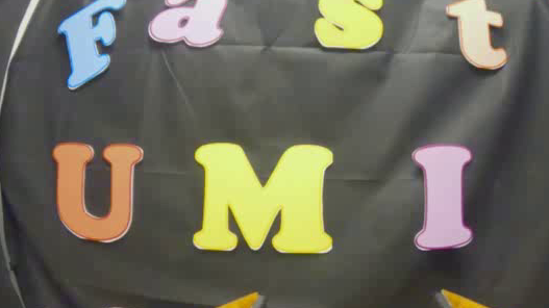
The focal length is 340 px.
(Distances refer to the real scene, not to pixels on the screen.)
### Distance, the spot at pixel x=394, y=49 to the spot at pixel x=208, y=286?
Around 87.5 cm.

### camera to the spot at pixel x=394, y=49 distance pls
83.5 cm from the camera.

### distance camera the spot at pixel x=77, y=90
I'd estimate 91.8 cm.

